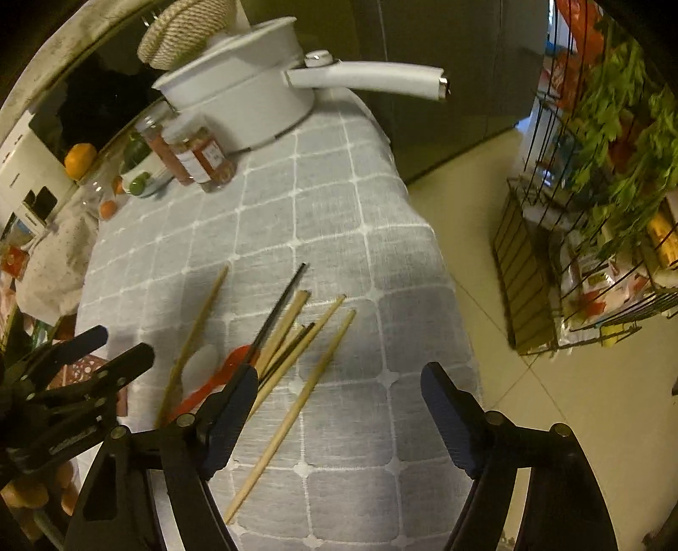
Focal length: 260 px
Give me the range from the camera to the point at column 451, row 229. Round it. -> 58 centimeters
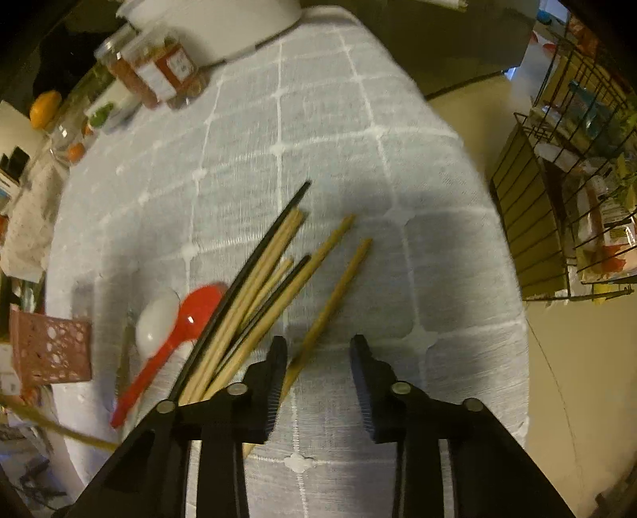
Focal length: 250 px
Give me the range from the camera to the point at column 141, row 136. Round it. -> 21 centimeters
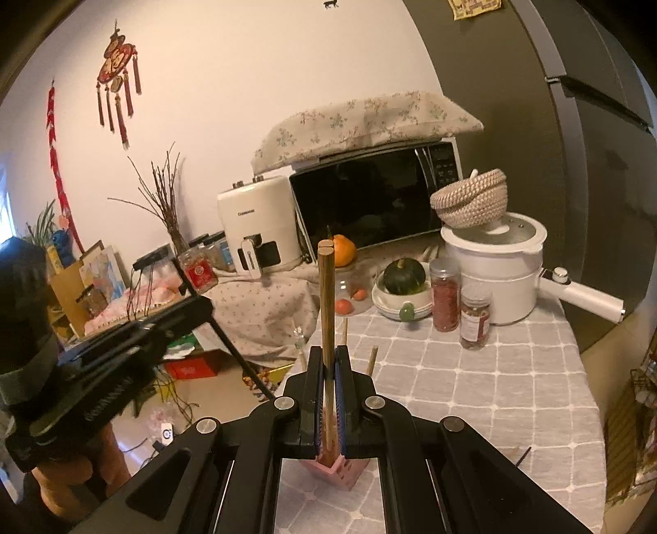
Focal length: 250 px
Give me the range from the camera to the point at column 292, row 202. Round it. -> 76 centimeters
